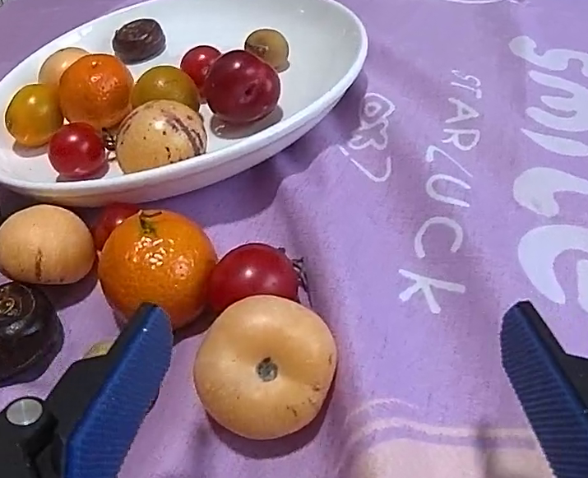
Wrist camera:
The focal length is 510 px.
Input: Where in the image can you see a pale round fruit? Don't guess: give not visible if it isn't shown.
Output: (265, 366)
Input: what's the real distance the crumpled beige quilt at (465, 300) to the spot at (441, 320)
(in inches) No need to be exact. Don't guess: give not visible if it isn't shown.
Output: not visible
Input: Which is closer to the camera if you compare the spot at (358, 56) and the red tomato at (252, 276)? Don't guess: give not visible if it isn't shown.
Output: The red tomato at (252, 276).
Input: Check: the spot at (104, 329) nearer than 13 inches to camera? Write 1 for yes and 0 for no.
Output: 1
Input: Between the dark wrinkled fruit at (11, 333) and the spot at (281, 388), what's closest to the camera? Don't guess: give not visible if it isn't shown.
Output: The spot at (281, 388).
